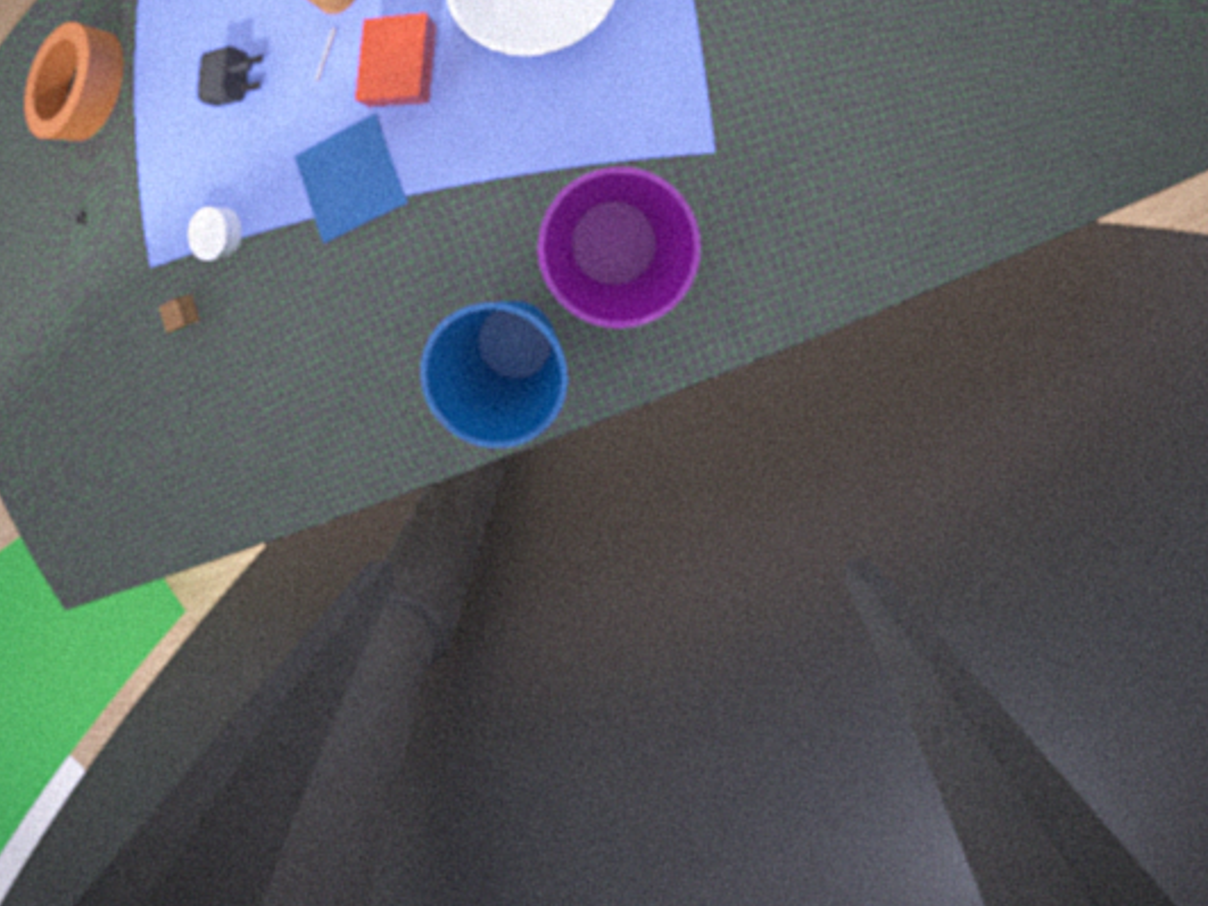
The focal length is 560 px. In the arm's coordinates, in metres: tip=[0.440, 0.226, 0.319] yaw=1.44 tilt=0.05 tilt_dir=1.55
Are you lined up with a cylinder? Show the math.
Cylinder: at (214, 233)
Spot straight below the gripper: (597, 317)
Gap right in the image ≈ -0.290 m
Gap up in the image ≈ 0.080 m
Image right, in the arm's axes = (cos(yaw), sin(yaw)) = (cos(1.44), sin(1.44)) = (0.130, 0.991)
Image up, in the arm's axes = (-sin(yaw), cos(yaw)) = (-0.991, 0.130)
Move = gap right × image right + gap up × image up = -0.290 × (0.130, 0.991) + 0.080 × (-0.991, 0.130) = (-0.117, -0.277) m
New position = tip + move = (0.440, 0.226) + (-0.117, -0.277) = (0.323, -0.051) m
Distance to move = √((-0.117)² + (-0.277)²) = 0.301 m
Lined up (within 0.02 m)? 0.301 ≥ 0.02, so no
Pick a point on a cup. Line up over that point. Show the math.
Cup: at (619, 246)
Spot straight below the gripper: (597, 317)
Gap right in the image ≈ 0.016 m
Gap up in the image ≈ 0.049 m
Image right, in the arm's axes = (cos(yaw), sin(yaw)) = (cos(1.44), sin(1.44)) = (0.130, 0.991)
Image up, in the arm's axes = (-sin(yaw), cos(yaw)) = (-0.991, 0.130)
Move = gap right × image right + gap up × image up = 0.016 × (0.130, 0.991) + 0.049 × (-0.991, 0.130) = (-0.046, 0.022) m
New position = tip + move = (0.440, 0.226) + (-0.046, 0.022) = (0.394, 0.248) m
Distance to move = √((-0.046)² + 0.022²) = 0.051 m
Already lined up (within 0.02 m)? 0.051 ≥ 0.02, so no
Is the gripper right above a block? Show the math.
Block: at (396, 60)
Spot straight below the gripper: (597, 317)
Gap right in the image ≈ -0.133 m
Gap up in the image ≈ 0.183 m
Image right, in the arm's axes = (cos(yaw), sin(yaw)) = (cos(1.44), sin(1.44)) = (0.130, 0.991)
Image up, in the arm's axes = (-sin(yaw), cos(yaw)) = (-0.991, 0.130)
Move = gap right × image right + gap up × image up = -0.133 × (0.130, 0.991) + 0.183 × (-0.991, 0.130) = (-0.199, -0.108) m
New position = tip + move = (0.440, 0.226) + (-0.199, -0.108) = (0.241, 0.118) m
Distance to move = √((-0.199)² + (-0.108)²) = 0.226 m
Lined up (within 0.02 m)? 0.226 ≥ 0.02, so no
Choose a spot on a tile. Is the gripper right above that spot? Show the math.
Tile: at (351, 178)
Spot straight below the gripper: (597, 317)
Gap right in the image ≈ -0.176 m
Gap up in the image ≈ 0.107 m
Image right, in the arm's axes = (cos(yaw), sin(yaw)) = (cos(1.44), sin(1.44)) = (0.130, 0.991)
Image up, in the arm's axes = (-sin(yaw), cos(yaw)) = (-0.991, 0.130)
Move = gap right × image right + gap up × image up = -0.176 × (0.130, 0.991) + 0.107 × (-0.991, 0.130) = (-0.129, -0.161) m
New position = tip + move = (0.440, 0.226) + (-0.129, -0.161) = (0.311, 0.065) m
Distance to move = √((-0.129)² + (-0.161)²) = 0.206 m
Lined up (within 0.02 m)? 0.206 ≥ 0.02, so no
